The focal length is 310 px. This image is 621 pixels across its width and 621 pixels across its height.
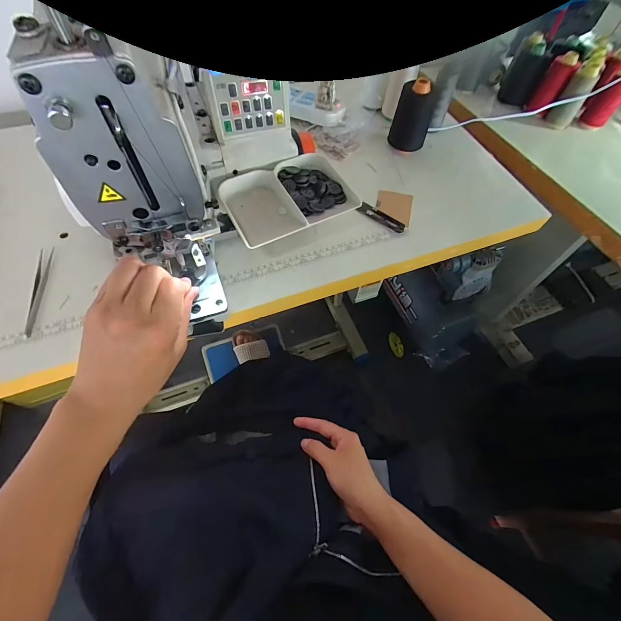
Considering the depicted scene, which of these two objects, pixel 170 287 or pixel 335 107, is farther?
pixel 335 107

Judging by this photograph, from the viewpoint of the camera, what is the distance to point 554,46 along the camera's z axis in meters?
0.723

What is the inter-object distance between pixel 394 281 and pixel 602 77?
2.161 feet

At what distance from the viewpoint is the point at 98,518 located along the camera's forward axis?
37.1cm

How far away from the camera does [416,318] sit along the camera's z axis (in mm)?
1025

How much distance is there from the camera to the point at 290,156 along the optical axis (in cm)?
42.6

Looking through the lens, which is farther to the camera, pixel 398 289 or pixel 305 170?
pixel 398 289

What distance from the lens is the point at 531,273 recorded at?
0.902 metres

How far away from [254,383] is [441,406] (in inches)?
32.77

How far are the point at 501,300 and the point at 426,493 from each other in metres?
0.723

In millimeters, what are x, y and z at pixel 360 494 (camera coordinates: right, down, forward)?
(54, 200, 338)

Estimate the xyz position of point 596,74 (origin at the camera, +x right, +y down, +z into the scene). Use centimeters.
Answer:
(56.4, -46.5, 61.4)

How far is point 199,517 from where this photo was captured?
364 mm

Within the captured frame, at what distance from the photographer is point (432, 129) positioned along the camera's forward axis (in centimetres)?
61.8

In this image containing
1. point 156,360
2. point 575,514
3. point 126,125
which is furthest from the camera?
point 575,514

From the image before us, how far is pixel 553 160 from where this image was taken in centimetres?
65.2

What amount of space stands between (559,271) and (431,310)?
762 mm

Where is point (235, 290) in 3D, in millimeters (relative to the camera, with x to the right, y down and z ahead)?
(-105, -28, 438)

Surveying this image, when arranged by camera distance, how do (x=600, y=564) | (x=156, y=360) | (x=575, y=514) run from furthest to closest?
(x=575, y=514) → (x=600, y=564) → (x=156, y=360)

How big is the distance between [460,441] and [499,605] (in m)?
0.864

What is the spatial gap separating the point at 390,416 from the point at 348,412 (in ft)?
2.770

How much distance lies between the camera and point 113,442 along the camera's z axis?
23.5 centimetres
